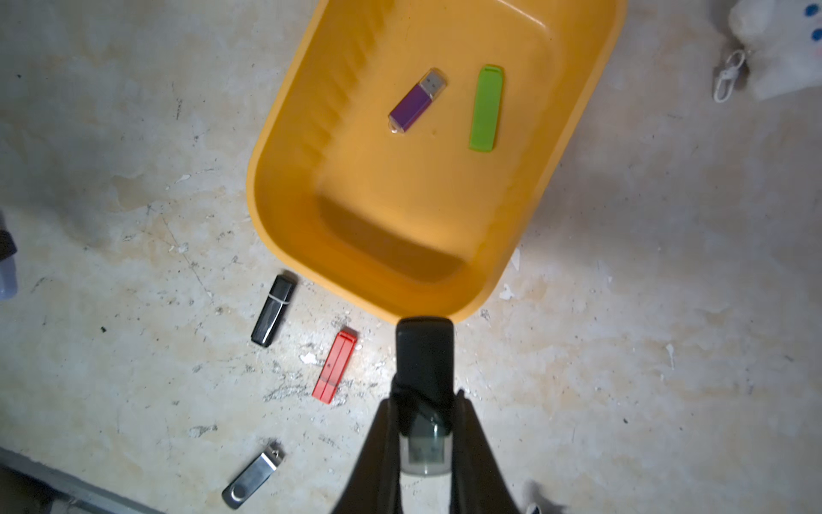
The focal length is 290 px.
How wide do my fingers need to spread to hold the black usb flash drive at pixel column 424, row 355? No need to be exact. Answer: The span of the black usb flash drive at pixel column 424, row 355 from edge to edge is 2cm.
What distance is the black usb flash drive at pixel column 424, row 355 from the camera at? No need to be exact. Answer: Measured from the camera, the black usb flash drive at pixel column 424, row 355 is 8cm away.
